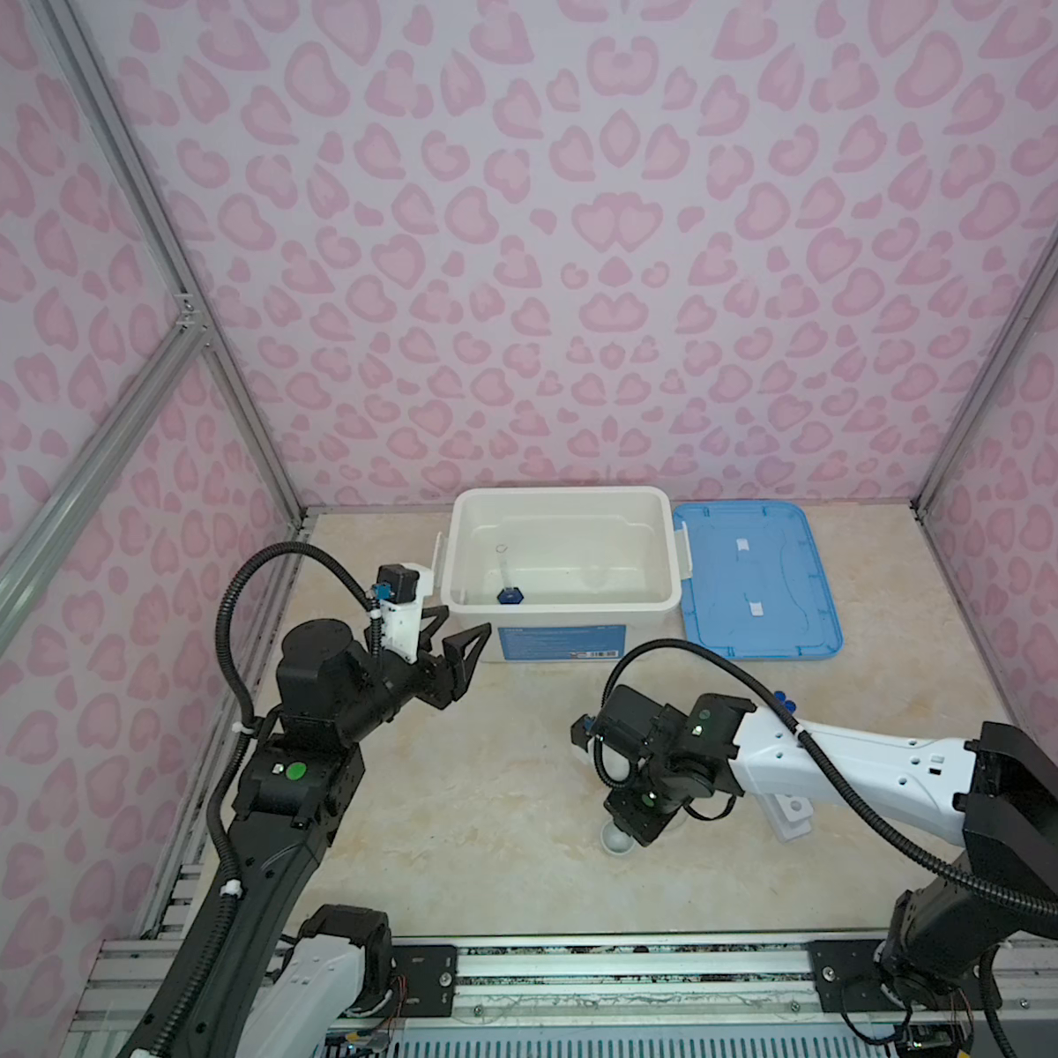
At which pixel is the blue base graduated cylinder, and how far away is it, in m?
(509, 595), 1.089 m
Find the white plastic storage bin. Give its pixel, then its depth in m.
(566, 574), 1.125 m
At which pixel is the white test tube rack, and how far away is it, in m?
(792, 814), 0.826 m
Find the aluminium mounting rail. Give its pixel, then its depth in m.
(556, 989), 0.749 m
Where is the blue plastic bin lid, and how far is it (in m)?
(757, 587), 1.106 m
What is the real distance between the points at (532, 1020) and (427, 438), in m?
0.860
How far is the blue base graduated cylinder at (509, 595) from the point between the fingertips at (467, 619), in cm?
35.7
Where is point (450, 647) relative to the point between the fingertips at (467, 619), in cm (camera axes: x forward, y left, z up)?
-8.6, 0.3, -2.0
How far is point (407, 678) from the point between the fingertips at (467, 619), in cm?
11.6
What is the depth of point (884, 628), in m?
1.059
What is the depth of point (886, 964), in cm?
66.5
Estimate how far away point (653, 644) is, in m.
0.728
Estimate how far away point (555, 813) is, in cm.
87.4
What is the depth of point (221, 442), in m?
1.040
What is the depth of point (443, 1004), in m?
0.731
